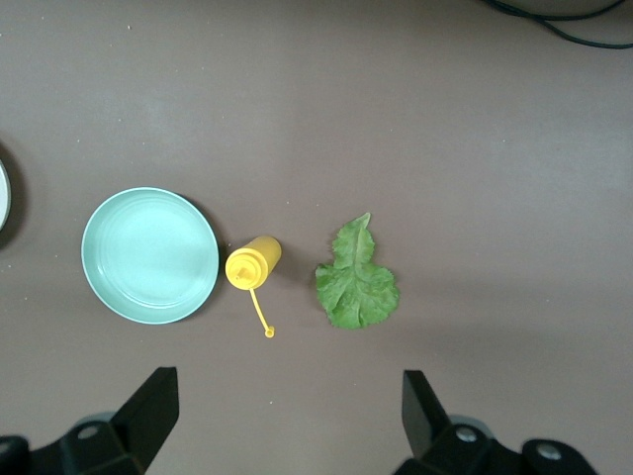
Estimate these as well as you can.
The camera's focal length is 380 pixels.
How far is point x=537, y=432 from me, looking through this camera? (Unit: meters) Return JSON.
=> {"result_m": 0.594}
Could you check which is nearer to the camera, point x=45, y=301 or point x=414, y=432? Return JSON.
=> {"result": "point x=414, y=432"}
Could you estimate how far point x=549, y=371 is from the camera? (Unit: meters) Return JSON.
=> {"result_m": 0.580}
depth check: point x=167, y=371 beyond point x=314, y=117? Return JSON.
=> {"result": false}
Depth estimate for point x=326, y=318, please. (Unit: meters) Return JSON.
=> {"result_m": 0.576}
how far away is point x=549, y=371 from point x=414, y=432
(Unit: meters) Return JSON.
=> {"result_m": 0.570}
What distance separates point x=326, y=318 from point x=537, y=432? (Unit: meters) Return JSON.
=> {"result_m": 0.380}
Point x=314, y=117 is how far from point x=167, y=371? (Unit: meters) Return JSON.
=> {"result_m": 0.452}
